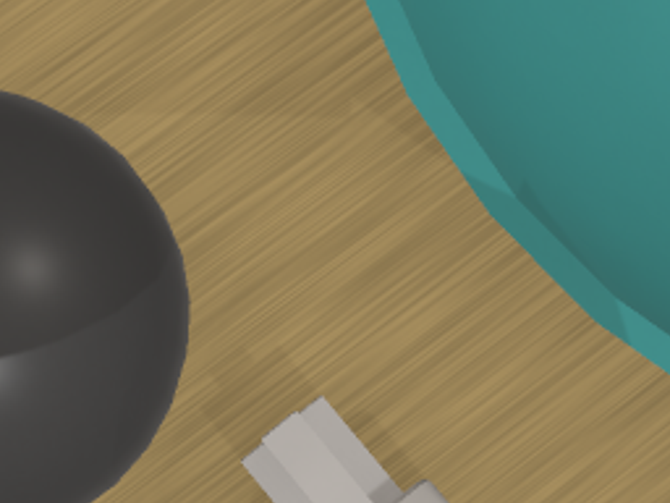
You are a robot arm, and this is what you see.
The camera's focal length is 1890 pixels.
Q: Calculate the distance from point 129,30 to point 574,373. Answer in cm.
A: 6.9 centimeters
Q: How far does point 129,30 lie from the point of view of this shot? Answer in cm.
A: 23.8 centimeters
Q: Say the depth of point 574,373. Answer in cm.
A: 22.1 centimeters
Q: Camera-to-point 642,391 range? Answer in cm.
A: 21.9 centimeters
